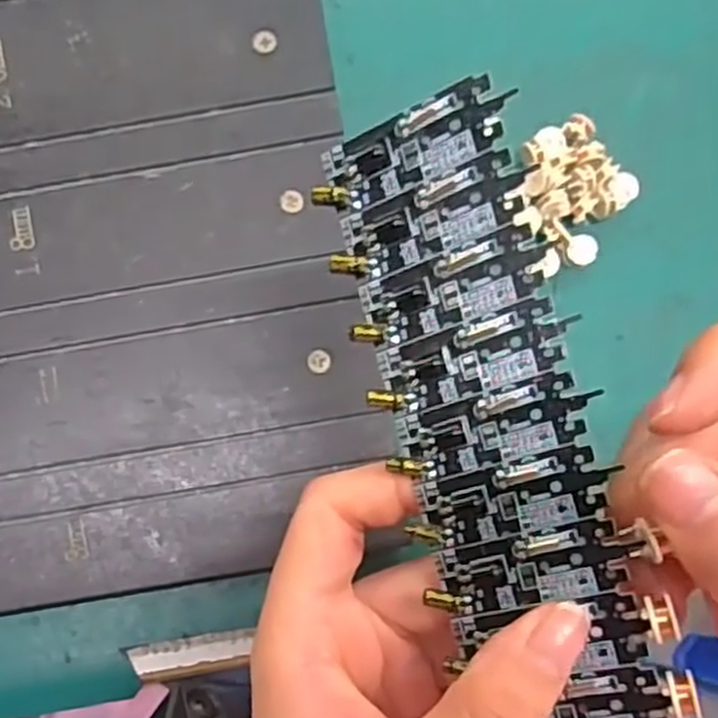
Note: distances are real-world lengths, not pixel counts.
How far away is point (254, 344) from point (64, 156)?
3.45 inches

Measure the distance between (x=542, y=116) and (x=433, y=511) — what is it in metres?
0.175

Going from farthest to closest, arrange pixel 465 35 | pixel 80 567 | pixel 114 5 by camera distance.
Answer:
1. pixel 465 35
2. pixel 114 5
3. pixel 80 567

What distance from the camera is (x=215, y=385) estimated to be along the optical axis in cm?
24.5

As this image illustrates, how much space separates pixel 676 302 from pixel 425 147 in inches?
5.83

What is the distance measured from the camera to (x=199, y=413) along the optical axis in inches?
9.50

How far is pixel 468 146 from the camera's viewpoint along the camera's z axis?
182 millimetres

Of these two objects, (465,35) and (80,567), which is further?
(465,35)

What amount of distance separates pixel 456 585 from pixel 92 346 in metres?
0.141

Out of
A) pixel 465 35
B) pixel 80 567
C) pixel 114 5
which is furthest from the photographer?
pixel 465 35

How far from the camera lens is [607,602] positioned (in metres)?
0.163

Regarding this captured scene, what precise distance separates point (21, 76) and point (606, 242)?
0.665 feet

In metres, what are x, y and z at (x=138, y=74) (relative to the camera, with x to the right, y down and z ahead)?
(-0.075, -0.088, 0.267)

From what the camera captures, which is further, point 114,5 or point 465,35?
point 465,35

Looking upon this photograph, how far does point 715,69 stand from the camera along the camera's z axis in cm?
32.2

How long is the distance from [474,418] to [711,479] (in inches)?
1.80

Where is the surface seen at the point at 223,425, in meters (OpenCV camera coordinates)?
(-0.045, 0.023, 0.242)

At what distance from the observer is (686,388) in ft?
0.536

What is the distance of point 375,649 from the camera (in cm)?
17.4

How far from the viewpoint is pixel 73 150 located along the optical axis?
257 mm

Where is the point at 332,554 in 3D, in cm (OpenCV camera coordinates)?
(-0.7, 4.7, 17.4)

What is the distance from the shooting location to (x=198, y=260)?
0.256 m
